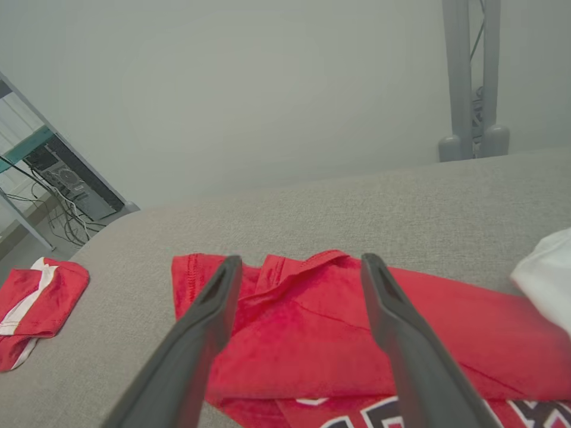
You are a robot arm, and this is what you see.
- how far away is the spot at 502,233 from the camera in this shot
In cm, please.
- Approx. 18.8 centimeters.
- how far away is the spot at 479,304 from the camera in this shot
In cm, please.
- Approx. 13.3 centimeters.
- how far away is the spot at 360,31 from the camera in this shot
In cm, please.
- Approx. 45.1 centimeters.
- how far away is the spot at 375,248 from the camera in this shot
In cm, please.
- Approx. 22.2 centimeters.
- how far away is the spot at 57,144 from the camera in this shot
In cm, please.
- Approx. 135.2 centimeters.
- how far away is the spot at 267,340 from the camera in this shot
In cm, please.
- Approx. 16.3 centimeters.
